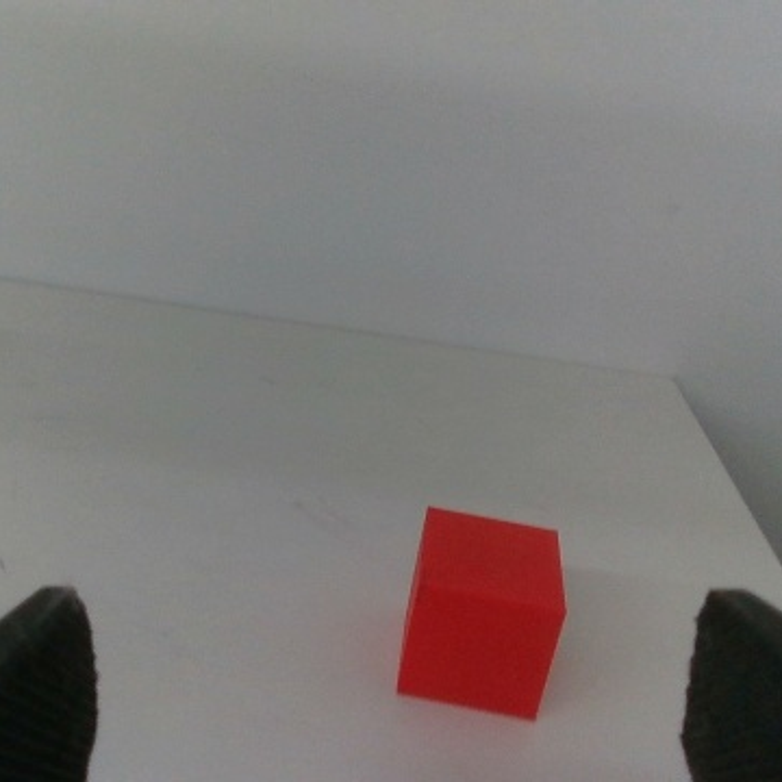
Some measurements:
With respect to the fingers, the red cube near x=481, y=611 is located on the right.
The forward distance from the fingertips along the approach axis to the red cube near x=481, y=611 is 18.3 centimetres.
